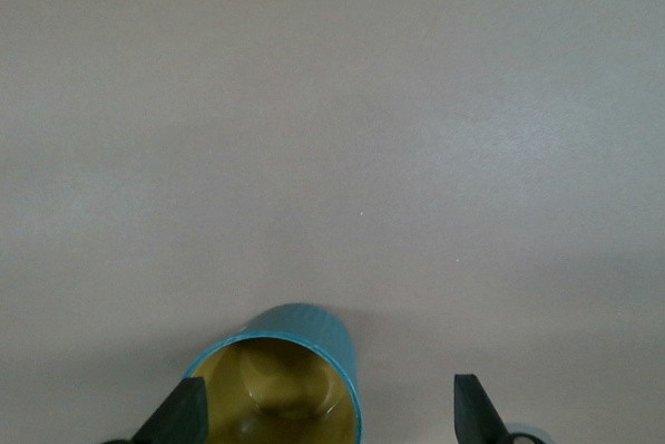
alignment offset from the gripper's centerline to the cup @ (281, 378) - 3.6 cm to the left, 4.5 cm down
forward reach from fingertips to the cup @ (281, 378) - 9.6 cm
